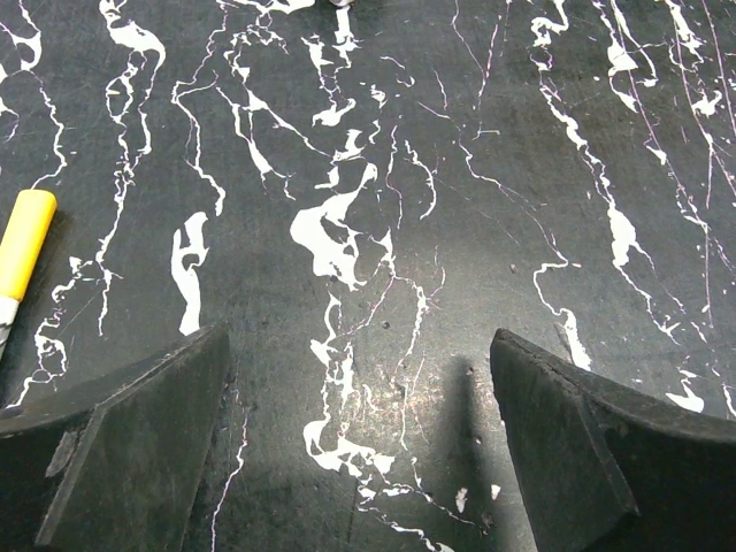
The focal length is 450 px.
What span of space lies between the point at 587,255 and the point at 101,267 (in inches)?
7.54

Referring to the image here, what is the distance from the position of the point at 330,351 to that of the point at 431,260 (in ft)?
0.177

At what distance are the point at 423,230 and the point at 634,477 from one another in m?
0.127

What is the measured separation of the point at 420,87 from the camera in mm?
215

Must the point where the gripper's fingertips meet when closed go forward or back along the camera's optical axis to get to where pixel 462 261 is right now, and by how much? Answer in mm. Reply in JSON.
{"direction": "forward", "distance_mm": 31}

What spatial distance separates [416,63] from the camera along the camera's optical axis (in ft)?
0.726

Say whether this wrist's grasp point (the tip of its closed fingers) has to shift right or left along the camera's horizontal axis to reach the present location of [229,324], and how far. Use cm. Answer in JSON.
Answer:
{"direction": "left", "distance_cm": 4.5}

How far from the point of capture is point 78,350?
0.156 meters

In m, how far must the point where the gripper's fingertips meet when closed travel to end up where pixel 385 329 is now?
0.021

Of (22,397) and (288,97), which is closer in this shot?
(22,397)

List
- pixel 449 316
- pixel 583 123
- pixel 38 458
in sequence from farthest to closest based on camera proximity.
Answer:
pixel 583 123, pixel 449 316, pixel 38 458

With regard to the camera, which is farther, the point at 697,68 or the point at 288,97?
the point at 697,68

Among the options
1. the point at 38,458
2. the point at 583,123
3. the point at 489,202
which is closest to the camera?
the point at 38,458

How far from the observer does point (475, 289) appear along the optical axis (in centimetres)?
17.6

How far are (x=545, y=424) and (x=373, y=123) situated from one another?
150 millimetres

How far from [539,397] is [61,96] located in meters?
0.225

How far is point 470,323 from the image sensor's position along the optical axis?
0.170m

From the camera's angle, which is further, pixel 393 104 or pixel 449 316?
pixel 393 104

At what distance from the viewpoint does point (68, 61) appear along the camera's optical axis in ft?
0.673

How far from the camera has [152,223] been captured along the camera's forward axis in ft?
0.579

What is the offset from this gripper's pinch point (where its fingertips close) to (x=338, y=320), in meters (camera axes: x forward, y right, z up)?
(0.017, -0.006, 0.004)

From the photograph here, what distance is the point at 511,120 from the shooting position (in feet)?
0.693

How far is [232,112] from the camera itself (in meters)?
0.201

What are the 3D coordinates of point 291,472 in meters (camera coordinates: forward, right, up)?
(0.146, -0.022, -0.062)

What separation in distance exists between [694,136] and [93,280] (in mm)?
275

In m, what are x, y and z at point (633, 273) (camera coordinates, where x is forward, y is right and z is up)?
(0.184, 0.113, 0.003)

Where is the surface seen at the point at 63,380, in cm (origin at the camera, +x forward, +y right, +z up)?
(15.1, -10.0, -3.4)
